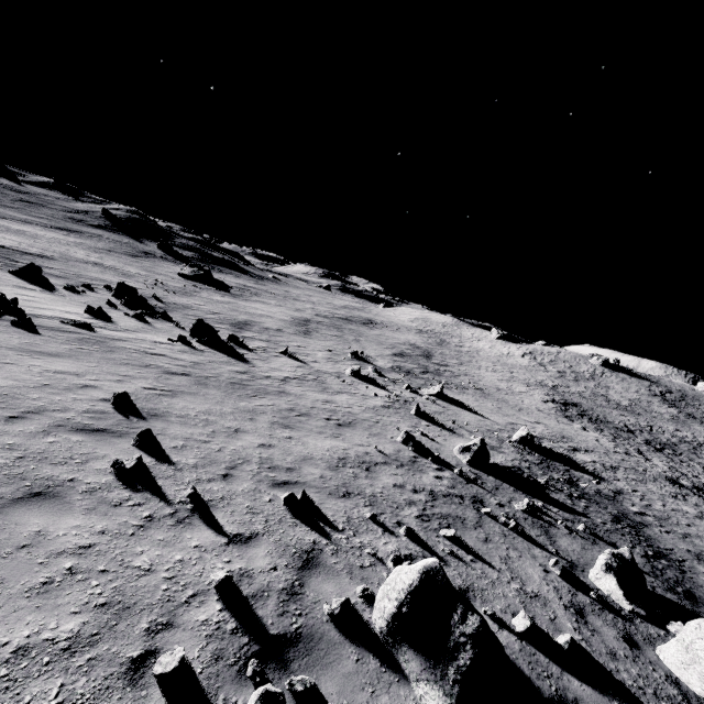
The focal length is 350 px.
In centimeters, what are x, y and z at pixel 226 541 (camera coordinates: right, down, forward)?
(-199, 300, 556)

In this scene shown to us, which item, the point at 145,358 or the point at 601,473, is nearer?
the point at 145,358

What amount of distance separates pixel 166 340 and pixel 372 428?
40.5 ft

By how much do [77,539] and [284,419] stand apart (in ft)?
26.9

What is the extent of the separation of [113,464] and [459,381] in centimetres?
3553

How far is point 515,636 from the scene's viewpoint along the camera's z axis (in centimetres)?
610

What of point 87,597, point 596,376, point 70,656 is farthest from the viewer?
point 596,376

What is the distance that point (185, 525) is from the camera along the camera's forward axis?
559 cm

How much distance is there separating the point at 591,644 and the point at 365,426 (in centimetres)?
982

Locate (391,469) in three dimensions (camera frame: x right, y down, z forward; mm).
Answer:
(1299, 3898, 11711)

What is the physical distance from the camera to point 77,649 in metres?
3.36

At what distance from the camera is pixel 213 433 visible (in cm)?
941

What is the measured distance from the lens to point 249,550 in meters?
5.55

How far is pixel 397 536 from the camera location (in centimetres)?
771

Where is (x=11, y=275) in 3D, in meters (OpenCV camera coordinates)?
(-22.86, -5.13, 23.64)

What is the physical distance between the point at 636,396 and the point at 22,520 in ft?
246

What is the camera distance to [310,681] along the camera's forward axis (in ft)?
12.3

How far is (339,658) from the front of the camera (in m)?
4.34

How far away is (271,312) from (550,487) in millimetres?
38232

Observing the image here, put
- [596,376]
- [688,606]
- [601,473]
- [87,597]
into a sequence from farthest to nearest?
[596,376] > [601,473] > [688,606] > [87,597]

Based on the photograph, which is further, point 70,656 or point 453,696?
point 453,696

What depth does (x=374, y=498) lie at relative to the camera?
9.17m
